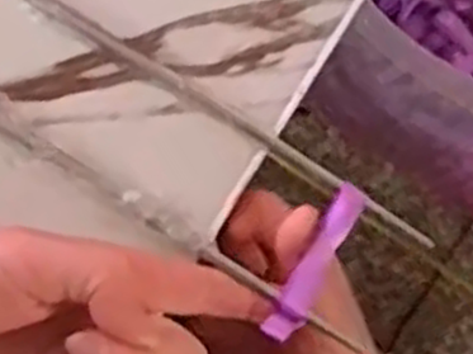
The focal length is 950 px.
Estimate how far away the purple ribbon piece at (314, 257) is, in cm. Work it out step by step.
Edges: (358, 190), (274, 339)
True span ~ 6.3 cm
Apparent span = sqrt((358 - 274)**2 + (339 - 190)**2) = 171 px
Depth = focal length * true span / apparent span = 950 * 6.3 / 171 = 35.0 cm
